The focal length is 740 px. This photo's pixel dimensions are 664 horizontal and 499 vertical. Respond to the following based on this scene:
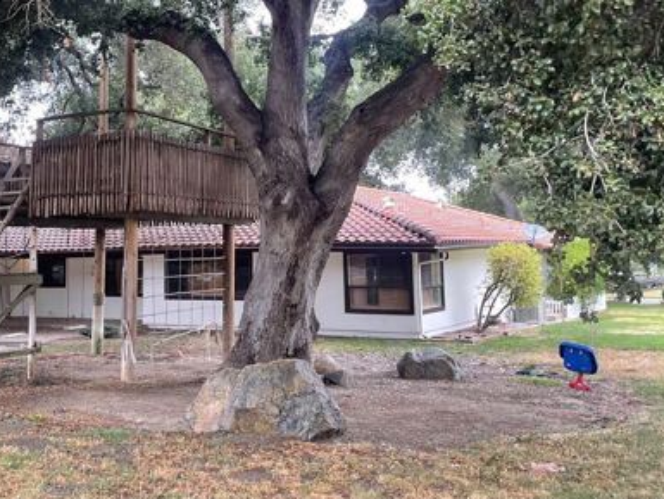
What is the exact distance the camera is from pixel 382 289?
64.3 feet

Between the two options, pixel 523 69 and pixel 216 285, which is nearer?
pixel 523 69

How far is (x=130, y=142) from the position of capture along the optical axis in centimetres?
998

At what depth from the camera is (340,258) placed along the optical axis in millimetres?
19853

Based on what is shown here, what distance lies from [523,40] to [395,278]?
14.0 m

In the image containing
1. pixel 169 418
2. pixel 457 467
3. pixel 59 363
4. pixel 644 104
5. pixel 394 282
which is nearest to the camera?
pixel 644 104

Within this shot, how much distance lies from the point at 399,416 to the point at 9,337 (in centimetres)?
821

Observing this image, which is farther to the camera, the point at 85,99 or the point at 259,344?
the point at 85,99

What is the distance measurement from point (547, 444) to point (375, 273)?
12.2 metres

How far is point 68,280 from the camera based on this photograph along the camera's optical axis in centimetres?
2421

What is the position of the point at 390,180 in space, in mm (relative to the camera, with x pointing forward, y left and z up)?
(40031, -3069, 3664)

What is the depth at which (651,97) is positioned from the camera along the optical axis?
4770 mm

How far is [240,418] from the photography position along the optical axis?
768cm

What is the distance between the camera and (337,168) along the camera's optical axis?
9.84 metres

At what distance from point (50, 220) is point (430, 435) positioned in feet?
23.6

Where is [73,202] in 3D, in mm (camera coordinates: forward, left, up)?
(10266, 3669, 662)

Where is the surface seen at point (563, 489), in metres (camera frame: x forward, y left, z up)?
(5.95, -1.77, -1.85)

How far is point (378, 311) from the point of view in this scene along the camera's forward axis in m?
19.5

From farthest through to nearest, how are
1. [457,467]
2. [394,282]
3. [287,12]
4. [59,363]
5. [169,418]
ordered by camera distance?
[394,282]
[59,363]
[287,12]
[169,418]
[457,467]

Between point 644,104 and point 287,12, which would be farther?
point 287,12

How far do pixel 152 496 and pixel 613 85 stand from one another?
4295 millimetres

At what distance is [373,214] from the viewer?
2060 centimetres

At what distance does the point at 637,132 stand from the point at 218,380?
5.12 metres
